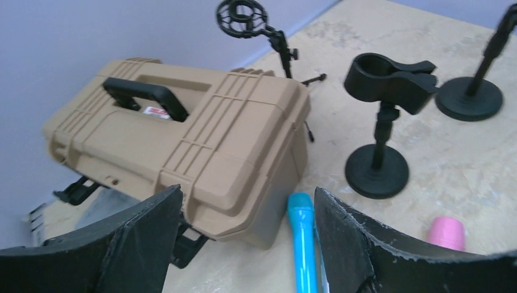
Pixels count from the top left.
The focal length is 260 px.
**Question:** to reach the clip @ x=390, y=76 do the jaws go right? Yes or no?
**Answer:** yes

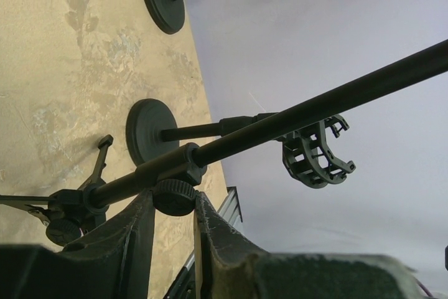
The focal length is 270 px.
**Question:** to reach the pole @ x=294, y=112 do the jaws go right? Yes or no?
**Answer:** yes

